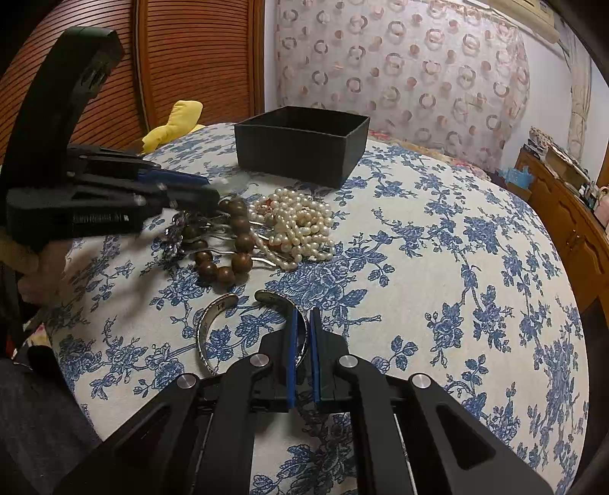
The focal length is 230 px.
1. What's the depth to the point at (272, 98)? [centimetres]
Approximately 194.6 centimetres.
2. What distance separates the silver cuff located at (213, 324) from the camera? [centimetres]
Approximately 12.7 centimetres.
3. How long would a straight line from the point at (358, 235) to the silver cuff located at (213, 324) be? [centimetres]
Approximately 12.5 centimetres.
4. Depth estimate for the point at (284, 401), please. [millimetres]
Approximately 65 millimetres.
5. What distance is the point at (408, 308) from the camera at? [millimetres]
Approximately 136 millimetres.
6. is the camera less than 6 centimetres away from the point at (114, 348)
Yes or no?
No.
